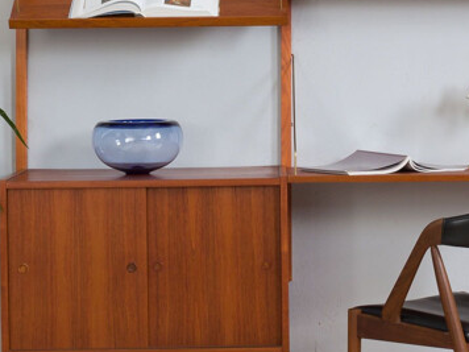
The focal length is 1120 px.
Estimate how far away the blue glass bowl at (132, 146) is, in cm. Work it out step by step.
Edges: (92, 145), (181, 145)
Actual size ≈ 27.0 cm
Apparent size = 181 - 92 = 89 px
Depth = focal length · actual size / apparent size = 1120 · 27.0 / 89 = 339.8 cm
